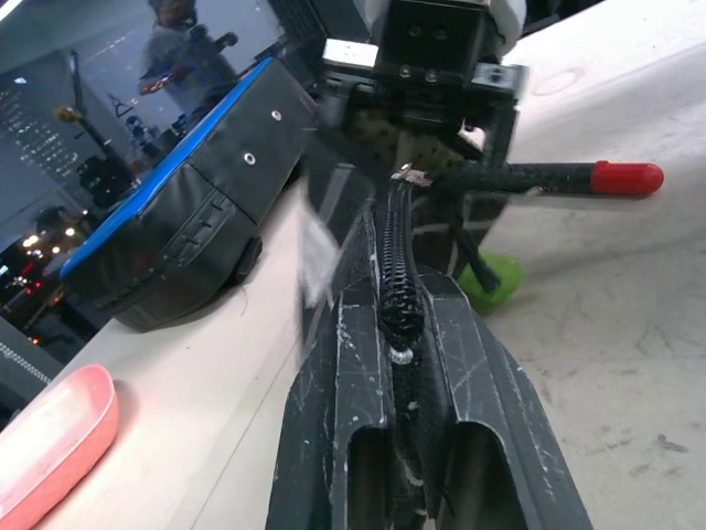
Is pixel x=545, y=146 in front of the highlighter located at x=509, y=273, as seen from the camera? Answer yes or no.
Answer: No
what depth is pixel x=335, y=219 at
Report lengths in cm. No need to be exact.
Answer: About 13 cm
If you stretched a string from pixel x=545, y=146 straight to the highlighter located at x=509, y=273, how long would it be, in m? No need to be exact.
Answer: About 0.15 m
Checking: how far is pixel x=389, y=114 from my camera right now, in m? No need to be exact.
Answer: About 0.18 m
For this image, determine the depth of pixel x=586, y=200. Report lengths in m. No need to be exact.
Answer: About 0.25 m
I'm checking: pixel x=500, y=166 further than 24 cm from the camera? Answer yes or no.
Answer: No
